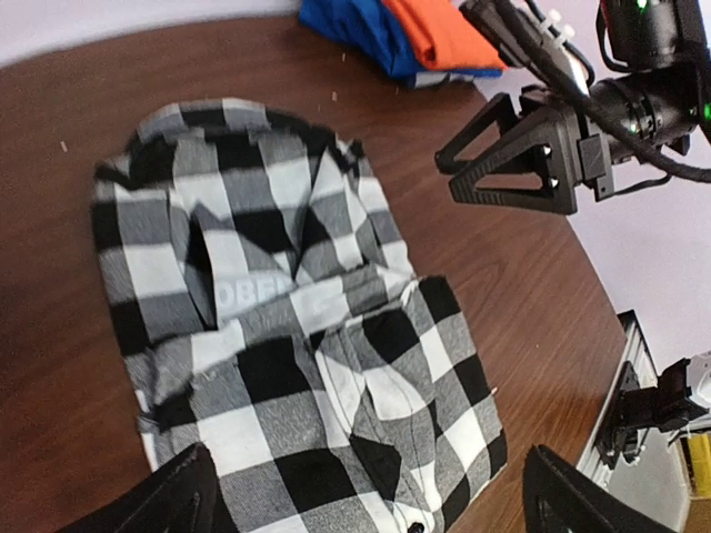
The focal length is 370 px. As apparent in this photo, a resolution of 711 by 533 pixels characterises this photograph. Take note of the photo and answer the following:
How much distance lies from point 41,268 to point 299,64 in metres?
0.333

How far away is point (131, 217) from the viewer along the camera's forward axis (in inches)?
8.47

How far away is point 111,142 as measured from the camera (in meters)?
0.241

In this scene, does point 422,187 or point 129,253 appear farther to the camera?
point 422,187

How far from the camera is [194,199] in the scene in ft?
0.821

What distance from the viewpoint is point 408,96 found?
45.1 cm

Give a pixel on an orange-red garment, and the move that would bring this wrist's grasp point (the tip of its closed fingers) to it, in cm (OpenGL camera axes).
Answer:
[444,33], offset (10.0, 36.2, -30.4)

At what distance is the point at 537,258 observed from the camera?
47.2 cm

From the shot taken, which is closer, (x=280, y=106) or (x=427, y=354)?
(x=427, y=354)

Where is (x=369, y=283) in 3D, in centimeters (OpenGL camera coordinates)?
(0.3, -0.4, -27.8)

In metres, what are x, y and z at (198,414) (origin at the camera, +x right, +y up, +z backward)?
(-0.099, -0.081, -0.197)

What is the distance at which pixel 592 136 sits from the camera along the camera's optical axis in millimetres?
174

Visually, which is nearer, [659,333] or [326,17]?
[326,17]

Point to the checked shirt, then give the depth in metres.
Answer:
(289, 322), 0.241 metres

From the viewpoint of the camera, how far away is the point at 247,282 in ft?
0.777

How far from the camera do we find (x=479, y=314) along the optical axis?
0.377 m

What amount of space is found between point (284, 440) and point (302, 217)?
0.170m

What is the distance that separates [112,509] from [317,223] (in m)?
0.245

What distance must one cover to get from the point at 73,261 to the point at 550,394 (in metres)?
0.490
